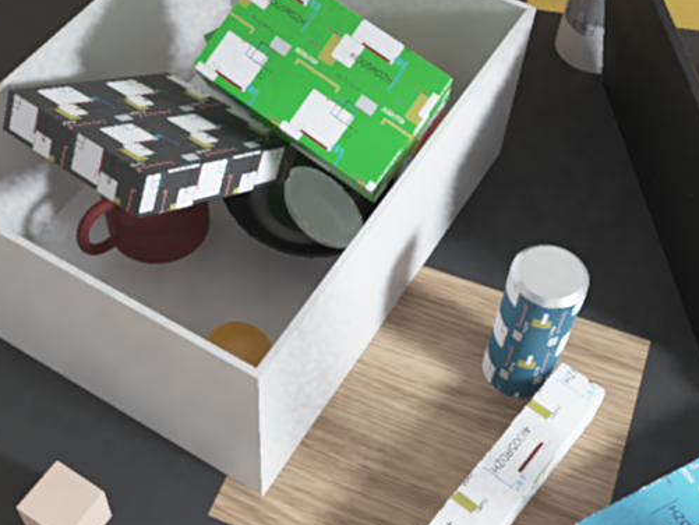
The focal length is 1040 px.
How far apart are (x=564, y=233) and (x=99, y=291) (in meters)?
0.437

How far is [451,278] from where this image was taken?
886 millimetres

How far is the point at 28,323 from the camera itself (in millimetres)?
769

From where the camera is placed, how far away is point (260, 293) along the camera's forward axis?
86.3cm

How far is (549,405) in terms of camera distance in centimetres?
76.9

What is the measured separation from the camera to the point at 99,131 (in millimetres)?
702

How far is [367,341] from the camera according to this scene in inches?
33.05

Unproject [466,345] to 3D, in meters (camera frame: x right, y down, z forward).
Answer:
(0.094, 0.067, 0.848)

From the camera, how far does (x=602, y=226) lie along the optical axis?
0.929 metres

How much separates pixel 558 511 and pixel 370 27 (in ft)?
1.223

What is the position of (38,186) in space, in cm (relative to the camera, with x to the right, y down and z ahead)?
(-25.9, -6.3, 85.5)

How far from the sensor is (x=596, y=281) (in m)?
0.893

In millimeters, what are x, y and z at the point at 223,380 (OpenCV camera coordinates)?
(-79, 74, 653)

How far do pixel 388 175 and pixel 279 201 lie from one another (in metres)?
0.146

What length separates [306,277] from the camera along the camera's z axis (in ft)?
2.872
